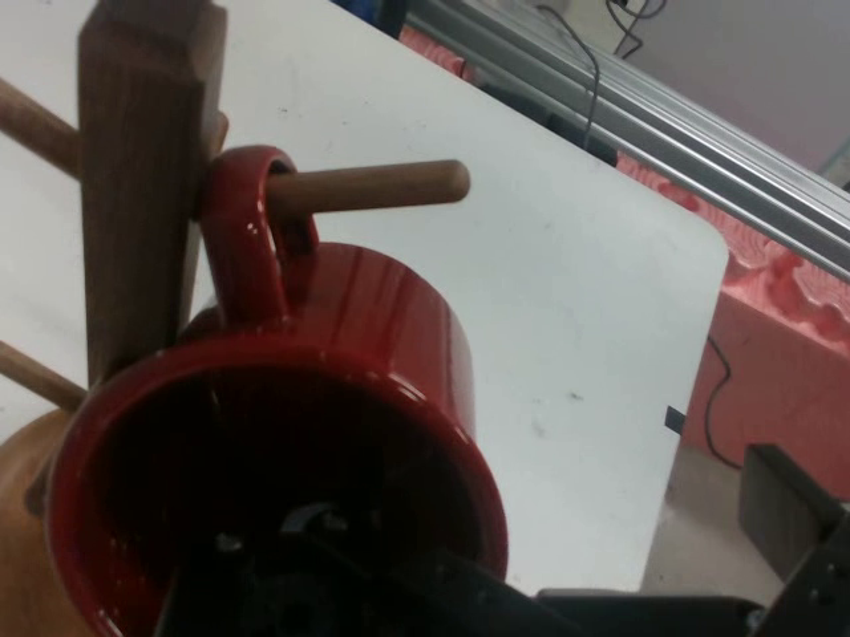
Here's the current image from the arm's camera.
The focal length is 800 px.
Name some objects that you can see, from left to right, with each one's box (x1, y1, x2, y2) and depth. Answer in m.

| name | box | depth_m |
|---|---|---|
| pink foam | [401, 28, 850, 499] | 1.042 |
| aluminum rail | [408, 0, 850, 281] | 0.869 |

